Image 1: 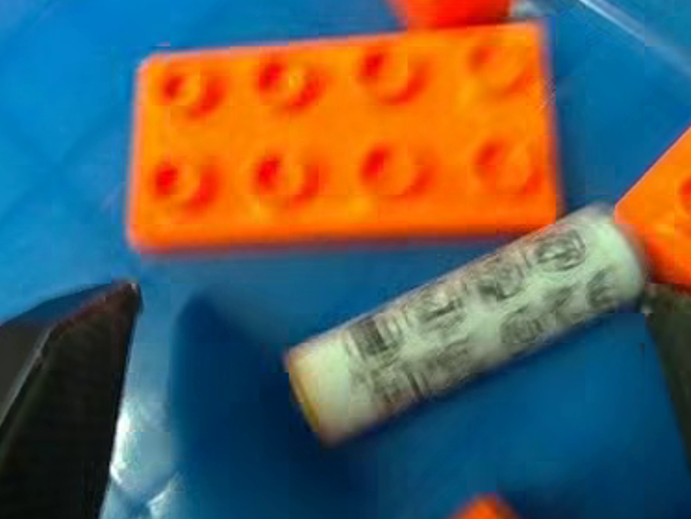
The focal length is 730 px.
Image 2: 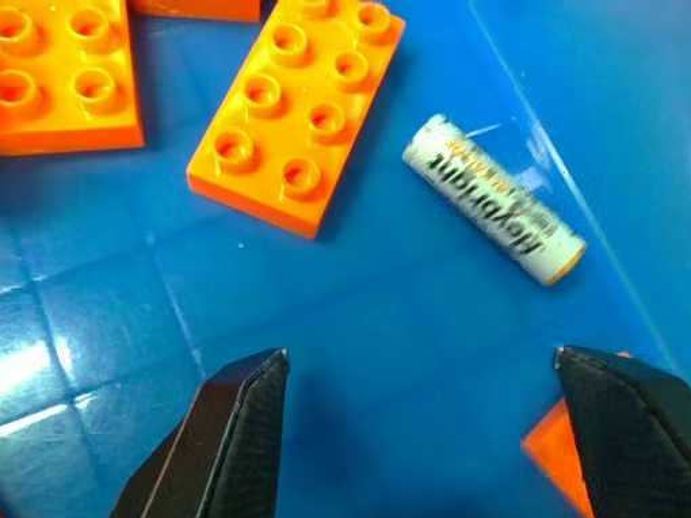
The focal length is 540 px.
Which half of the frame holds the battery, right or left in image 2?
right
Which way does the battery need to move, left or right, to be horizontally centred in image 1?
left
